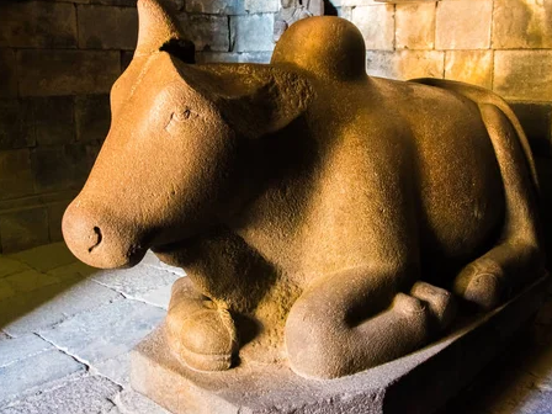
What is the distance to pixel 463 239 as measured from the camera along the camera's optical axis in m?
2.11

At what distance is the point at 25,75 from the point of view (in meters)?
4.10

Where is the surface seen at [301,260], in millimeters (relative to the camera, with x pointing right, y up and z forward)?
(77, -163, 1808)

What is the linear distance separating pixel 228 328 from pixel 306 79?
2.57 ft

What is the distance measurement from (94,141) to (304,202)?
3.15 metres

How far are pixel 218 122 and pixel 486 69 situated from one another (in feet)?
8.73

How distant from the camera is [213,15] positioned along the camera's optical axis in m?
5.28

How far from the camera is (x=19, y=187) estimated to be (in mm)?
4203

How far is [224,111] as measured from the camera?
1.55 m

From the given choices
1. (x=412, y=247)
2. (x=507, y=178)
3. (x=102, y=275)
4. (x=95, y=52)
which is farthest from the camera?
(x=95, y=52)

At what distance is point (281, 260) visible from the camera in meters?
1.81

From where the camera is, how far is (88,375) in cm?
240

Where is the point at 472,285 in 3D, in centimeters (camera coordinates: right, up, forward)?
(69, -28, 205)

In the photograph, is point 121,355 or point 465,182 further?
point 121,355

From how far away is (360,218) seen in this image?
5.68 feet

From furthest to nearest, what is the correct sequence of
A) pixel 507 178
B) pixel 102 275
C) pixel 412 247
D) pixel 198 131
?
pixel 102 275 → pixel 507 178 → pixel 412 247 → pixel 198 131

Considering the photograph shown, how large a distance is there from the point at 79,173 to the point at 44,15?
1120 mm

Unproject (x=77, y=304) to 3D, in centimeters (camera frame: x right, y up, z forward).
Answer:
(-102, -50, 313)

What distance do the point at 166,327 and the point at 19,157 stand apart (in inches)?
108

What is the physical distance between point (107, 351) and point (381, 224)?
4.72ft

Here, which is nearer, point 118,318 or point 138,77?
point 138,77

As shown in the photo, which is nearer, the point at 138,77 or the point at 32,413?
the point at 138,77

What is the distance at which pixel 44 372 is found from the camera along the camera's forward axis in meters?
2.45
